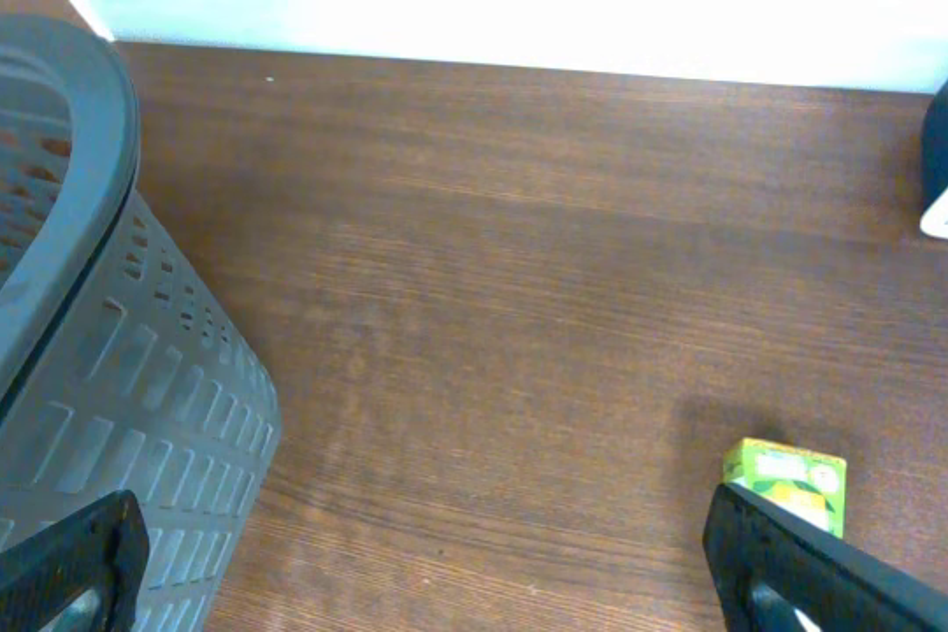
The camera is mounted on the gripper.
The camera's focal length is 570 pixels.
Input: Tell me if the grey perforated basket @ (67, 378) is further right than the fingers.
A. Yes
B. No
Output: B.
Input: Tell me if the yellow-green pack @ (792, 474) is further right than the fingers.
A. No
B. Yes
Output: B.
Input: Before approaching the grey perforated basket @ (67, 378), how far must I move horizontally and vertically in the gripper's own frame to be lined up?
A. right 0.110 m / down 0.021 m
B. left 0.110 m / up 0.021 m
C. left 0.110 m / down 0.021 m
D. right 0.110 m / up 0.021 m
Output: C.
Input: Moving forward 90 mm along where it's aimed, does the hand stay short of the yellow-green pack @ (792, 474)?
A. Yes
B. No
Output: A.
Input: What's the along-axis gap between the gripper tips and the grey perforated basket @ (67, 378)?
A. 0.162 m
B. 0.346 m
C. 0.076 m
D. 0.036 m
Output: C.
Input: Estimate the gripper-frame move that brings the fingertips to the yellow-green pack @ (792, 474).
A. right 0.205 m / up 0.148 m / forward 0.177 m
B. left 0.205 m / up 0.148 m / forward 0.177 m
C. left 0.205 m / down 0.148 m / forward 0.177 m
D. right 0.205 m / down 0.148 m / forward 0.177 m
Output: D.
